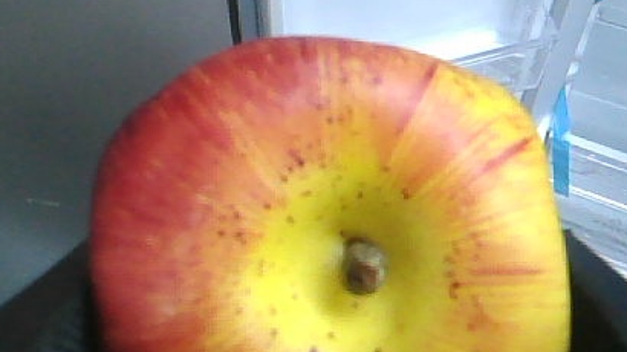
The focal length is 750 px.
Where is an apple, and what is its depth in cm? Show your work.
Location: (331, 259)
Endpoints: (92, 259), (565, 259)
Apparent size = 565 - 92 = 473 px
True size ≈ 6.0 cm
Distance from the camera = focal length * true size / apparent size = 750 * 6.0 / 473 = 9.5 cm
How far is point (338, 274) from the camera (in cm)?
9.9
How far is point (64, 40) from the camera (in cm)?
182.3
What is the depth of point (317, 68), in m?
0.102
